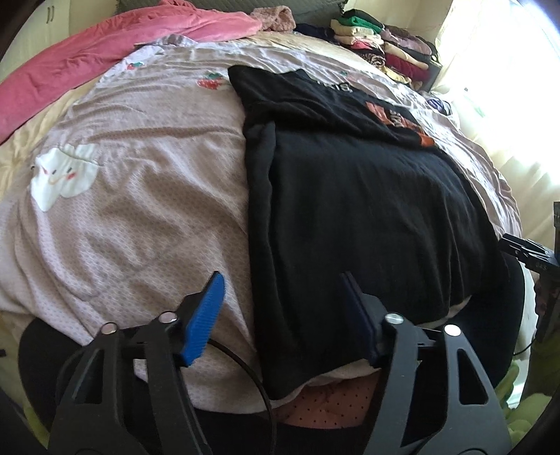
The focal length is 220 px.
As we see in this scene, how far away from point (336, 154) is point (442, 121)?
64.7 centimetres

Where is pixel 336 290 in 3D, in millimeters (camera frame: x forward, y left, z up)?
(147, -41, -49)

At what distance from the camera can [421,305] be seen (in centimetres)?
17.5

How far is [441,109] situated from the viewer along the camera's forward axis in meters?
1.181

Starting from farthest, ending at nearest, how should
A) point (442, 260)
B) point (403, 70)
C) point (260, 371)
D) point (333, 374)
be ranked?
point (403, 70), point (442, 260), point (333, 374), point (260, 371)

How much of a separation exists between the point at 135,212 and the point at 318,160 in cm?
16.1

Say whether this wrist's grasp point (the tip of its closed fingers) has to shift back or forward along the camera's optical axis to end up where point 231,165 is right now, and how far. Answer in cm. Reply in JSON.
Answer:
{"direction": "forward", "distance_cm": 4.3}

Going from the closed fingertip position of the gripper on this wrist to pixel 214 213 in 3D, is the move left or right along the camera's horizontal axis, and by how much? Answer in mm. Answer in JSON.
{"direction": "left", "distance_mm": 46}

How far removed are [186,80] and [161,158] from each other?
0.744 ft

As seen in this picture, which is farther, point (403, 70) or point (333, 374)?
point (403, 70)

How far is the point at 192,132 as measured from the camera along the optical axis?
0.644 feet

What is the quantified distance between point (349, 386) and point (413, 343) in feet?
1.112

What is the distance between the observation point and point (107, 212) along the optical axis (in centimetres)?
13.0

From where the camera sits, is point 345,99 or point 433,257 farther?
point 345,99

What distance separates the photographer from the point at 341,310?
143 mm

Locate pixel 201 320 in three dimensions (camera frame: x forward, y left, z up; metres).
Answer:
(0.078, 0.032, -0.040)

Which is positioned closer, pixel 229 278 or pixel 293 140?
pixel 229 278

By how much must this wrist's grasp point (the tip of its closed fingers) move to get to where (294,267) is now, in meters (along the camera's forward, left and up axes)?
(0.013, -0.010, 0.004)

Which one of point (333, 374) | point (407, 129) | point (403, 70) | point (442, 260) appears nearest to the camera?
point (333, 374)

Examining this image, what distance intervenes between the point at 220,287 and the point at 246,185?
0.290 ft

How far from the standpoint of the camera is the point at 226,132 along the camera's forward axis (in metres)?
0.204

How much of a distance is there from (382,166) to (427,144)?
0.616 ft

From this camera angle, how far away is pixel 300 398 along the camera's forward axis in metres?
0.265

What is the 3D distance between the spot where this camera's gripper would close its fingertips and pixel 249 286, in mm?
23

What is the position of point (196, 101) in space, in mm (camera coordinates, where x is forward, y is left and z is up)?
(245, 113, 166)

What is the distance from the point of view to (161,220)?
13.9cm

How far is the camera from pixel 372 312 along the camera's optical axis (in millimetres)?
77
